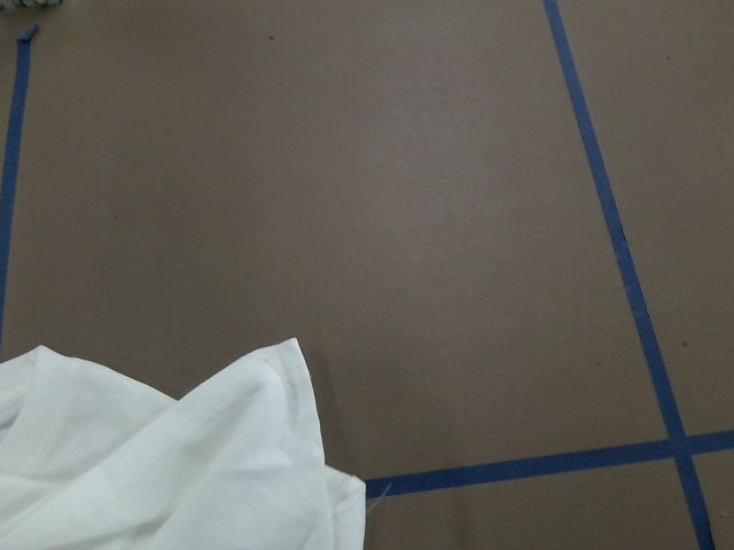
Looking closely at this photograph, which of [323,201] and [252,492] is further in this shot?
[323,201]

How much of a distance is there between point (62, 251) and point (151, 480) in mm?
159

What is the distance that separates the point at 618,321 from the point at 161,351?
279mm

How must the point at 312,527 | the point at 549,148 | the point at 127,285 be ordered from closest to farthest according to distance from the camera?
the point at 312,527, the point at 127,285, the point at 549,148

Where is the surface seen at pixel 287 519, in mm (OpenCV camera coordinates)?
(-44, 133, 285)

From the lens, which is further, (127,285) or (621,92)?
(621,92)

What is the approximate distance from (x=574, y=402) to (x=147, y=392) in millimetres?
249

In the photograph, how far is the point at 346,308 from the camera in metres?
0.328

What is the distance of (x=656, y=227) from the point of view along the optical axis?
343 millimetres

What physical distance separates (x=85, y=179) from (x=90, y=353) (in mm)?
122

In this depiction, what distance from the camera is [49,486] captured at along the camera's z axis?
0.295 metres

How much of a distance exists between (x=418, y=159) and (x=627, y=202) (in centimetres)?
14.1

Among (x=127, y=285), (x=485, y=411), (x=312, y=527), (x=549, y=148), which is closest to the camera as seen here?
(x=312, y=527)

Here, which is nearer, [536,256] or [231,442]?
[231,442]

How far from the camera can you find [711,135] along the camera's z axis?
36.6 centimetres

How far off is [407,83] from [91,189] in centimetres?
23.2

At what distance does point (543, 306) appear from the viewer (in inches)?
12.87

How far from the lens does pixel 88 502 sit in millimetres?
291

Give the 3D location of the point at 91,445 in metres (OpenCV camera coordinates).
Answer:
(-0.158, 0.098, 0.302)

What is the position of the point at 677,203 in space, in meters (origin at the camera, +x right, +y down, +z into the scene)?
(0.204, -0.046, 0.349)

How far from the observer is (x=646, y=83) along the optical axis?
38.0 cm

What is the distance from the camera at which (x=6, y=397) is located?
1.018 ft

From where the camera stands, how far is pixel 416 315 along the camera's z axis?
1.069 ft
